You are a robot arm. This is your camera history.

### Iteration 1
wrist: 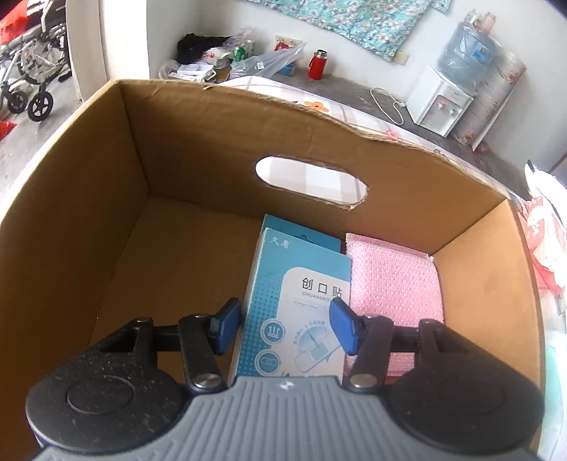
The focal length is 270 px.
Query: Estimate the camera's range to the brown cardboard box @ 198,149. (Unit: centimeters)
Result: 15 cm.

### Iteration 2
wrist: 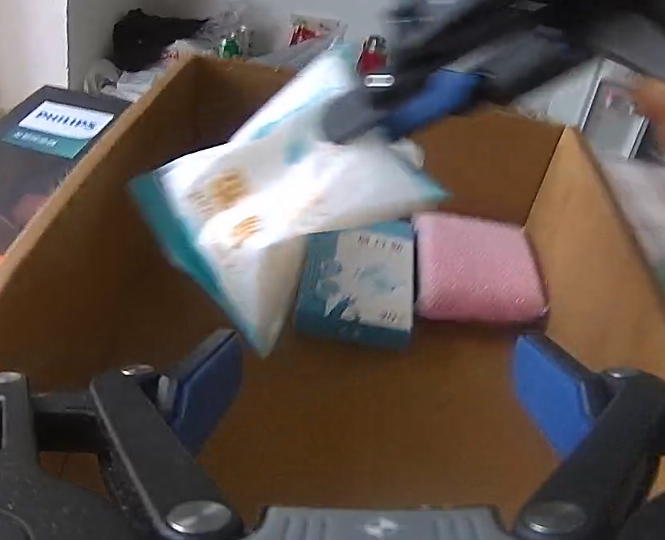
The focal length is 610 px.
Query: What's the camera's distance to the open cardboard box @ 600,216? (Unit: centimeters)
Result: The camera is 32 cm from the open cardboard box @ 600,216.
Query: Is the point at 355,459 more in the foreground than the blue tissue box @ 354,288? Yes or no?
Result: yes
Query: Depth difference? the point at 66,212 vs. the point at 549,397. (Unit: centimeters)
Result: The gap is 12 cm.
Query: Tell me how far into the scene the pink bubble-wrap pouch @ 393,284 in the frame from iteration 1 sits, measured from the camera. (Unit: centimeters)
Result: That's 18 cm.
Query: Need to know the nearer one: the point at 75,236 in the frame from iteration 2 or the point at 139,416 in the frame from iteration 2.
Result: It looks like the point at 139,416 in the frame from iteration 2 is nearer.
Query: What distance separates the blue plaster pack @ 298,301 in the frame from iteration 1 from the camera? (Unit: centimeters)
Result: The depth is 15 cm.
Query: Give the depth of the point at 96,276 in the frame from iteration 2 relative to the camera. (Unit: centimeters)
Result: It's roughly 28 cm from the lens.
